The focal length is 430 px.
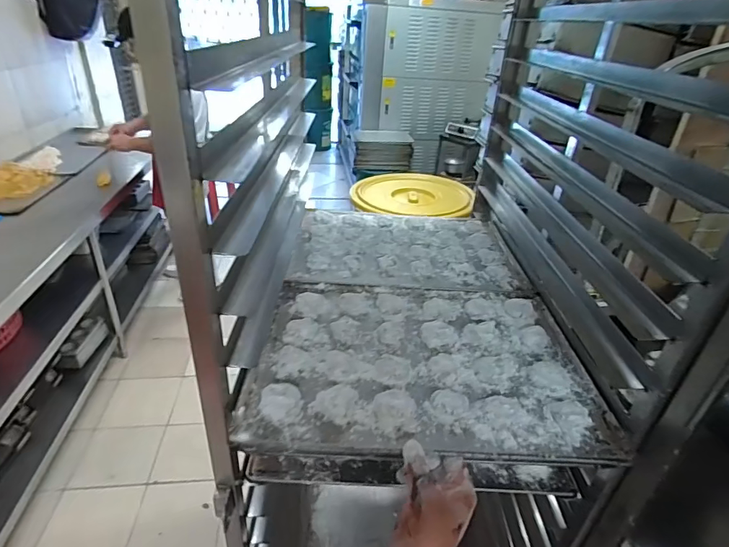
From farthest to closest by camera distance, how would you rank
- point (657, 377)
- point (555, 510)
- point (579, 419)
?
point (555, 510), point (579, 419), point (657, 377)

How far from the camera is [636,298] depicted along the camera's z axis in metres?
0.48

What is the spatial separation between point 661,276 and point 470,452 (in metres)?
0.27

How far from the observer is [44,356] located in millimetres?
1599

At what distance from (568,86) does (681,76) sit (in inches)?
10.20

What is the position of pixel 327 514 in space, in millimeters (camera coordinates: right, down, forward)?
(-124, 808, 1439)

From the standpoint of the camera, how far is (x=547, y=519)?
654mm

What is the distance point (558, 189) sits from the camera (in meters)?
0.70

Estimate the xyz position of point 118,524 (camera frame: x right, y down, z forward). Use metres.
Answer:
(-0.869, 0.890, 1.522)

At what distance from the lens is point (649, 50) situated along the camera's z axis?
959mm

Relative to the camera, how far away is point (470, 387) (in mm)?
561

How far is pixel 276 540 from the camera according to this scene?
1.21 m

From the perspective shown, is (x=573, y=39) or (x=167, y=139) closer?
(x=167, y=139)

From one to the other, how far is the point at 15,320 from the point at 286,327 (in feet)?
5.10

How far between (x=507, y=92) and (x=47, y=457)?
202.0 centimetres

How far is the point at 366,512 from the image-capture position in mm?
1451

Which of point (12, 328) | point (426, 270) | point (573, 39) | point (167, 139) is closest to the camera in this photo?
point (167, 139)

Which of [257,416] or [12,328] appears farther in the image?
[12,328]

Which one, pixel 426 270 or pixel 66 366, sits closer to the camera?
pixel 426 270

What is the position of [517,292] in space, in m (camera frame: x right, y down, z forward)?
(0.268, 0.034, 0.756)

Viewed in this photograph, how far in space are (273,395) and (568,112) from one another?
630mm

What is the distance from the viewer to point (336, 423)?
1.615 feet

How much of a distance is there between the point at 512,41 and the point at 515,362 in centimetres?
71.7
